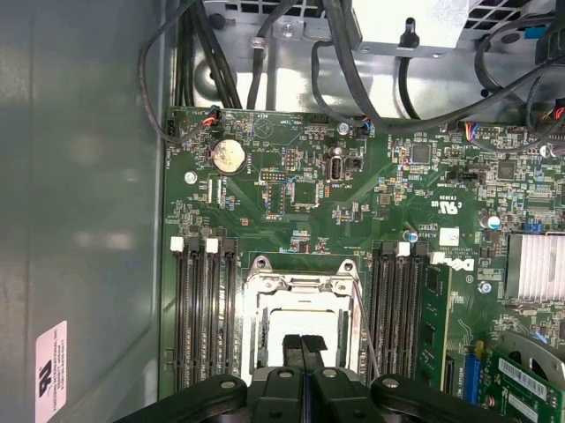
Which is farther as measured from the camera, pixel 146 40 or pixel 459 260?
pixel 459 260

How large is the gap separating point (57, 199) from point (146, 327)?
11.6 centimetres

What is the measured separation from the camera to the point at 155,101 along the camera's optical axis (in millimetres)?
208

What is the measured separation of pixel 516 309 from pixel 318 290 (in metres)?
0.139

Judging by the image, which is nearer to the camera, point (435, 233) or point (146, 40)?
point (146, 40)

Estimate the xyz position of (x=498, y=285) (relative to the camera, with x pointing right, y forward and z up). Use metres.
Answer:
(0.148, 0.236, -0.047)

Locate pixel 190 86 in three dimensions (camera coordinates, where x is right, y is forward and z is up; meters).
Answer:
(-0.061, 0.234, 0.088)

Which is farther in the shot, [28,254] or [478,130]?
[478,130]

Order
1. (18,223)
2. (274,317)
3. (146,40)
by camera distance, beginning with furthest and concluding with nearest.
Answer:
(274,317)
(146,40)
(18,223)

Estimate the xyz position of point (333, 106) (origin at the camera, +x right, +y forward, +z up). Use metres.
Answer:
(0.036, 0.239, 0.076)

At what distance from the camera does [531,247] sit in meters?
0.226

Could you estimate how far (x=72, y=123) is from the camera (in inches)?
4.78

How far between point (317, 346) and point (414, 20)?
0.140 metres

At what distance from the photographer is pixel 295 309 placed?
222mm

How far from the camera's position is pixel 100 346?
149 mm

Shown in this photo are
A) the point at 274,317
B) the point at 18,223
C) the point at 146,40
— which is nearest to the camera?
the point at 18,223

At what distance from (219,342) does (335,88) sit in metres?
0.187

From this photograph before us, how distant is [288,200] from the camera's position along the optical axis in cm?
22.7

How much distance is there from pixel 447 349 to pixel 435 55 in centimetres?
18.8

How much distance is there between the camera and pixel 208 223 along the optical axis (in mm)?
225

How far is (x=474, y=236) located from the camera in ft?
0.765

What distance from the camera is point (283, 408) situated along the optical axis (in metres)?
0.091

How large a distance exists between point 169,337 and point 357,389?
0.520 feet
